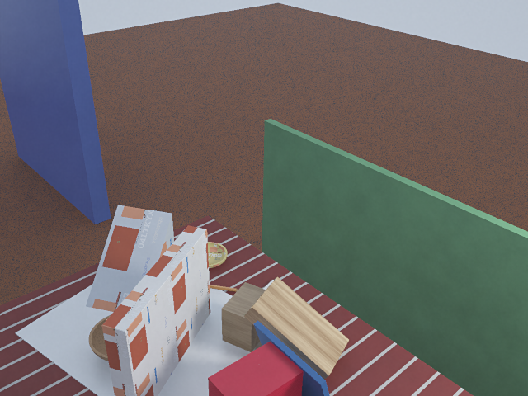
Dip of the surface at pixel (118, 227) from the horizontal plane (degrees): 38
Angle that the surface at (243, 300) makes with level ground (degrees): 0
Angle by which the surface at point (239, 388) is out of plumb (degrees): 90
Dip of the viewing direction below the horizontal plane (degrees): 31
